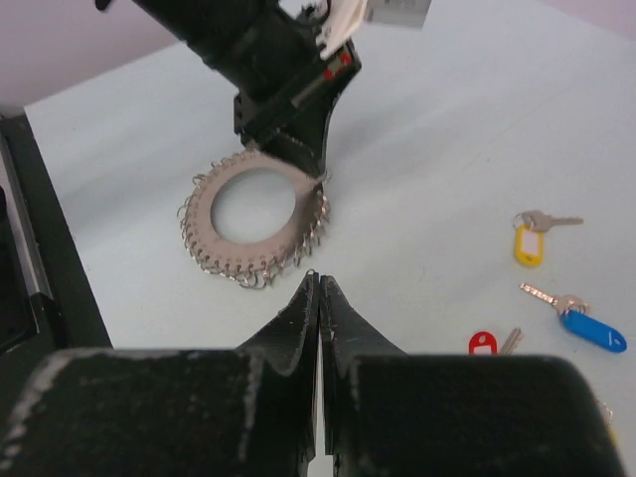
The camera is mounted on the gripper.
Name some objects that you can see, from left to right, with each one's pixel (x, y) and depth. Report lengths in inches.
1. key with red tag: [482, 342]; 11.7 in
2. key with yellow tag: [529, 250]; 13.2 in
3. key with blue tag: [572, 311]; 11.8 in

